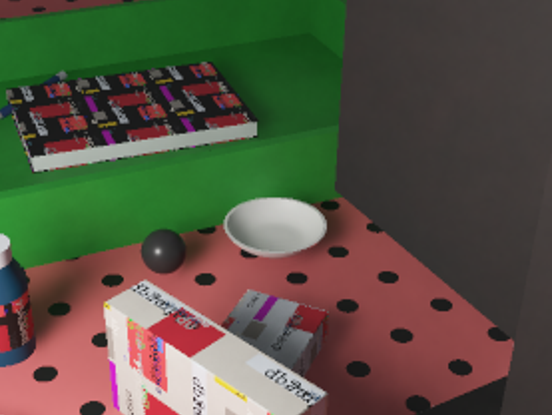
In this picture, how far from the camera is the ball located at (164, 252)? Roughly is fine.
Close to 847 mm.
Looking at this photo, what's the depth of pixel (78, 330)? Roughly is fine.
Its depth is about 804 mm.
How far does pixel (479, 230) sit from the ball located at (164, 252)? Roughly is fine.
About 311 mm, straight-line.
